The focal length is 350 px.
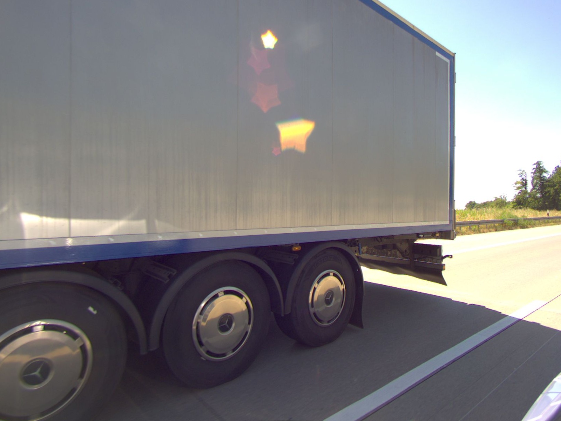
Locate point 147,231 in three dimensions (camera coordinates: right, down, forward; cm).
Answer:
(-89, 13, 236)

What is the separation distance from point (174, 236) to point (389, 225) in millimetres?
2882

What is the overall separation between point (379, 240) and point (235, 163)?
249 centimetres

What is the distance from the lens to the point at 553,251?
1155cm

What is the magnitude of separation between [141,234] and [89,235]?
298mm

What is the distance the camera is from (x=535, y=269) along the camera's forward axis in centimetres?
821

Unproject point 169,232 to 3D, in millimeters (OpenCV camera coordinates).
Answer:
(-773, 147, 2431)

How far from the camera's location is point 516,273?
7671 millimetres

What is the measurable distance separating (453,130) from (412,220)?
6.24 feet

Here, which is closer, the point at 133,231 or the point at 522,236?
the point at 133,231

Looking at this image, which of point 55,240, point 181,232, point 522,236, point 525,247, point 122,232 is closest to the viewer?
point 55,240

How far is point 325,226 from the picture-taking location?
11.4 feet

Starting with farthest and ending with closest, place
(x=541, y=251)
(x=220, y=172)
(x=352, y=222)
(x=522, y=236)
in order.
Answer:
(x=522, y=236)
(x=541, y=251)
(x=352, y=222)
(x=220, y=172)

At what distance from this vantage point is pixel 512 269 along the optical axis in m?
8.12

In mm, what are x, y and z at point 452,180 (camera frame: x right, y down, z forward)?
(2811, -469, 5629)

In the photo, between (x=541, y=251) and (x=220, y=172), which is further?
(x=541, y=251)

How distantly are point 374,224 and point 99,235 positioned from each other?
3010 millimetres

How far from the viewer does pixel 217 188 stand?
307 centimetres

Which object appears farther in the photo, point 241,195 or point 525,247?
point 525,247

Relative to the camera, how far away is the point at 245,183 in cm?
320

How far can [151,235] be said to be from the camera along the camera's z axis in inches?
92.8

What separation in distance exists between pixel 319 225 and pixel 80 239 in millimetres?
2047

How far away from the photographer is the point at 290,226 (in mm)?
3214
